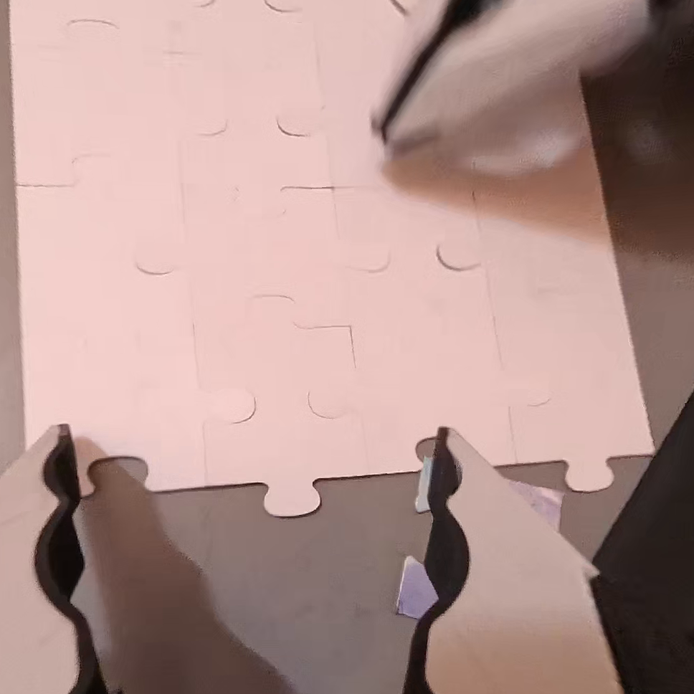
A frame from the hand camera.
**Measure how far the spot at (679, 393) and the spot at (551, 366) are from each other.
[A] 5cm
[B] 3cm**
[A]

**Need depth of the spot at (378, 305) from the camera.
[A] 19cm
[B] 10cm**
[A]

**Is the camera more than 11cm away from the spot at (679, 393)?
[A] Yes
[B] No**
[A]

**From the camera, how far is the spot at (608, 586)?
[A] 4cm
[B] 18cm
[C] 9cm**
[C]

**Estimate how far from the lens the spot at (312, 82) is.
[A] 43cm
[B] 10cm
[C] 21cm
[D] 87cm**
[C]

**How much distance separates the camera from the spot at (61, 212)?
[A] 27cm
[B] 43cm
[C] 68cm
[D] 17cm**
[D]

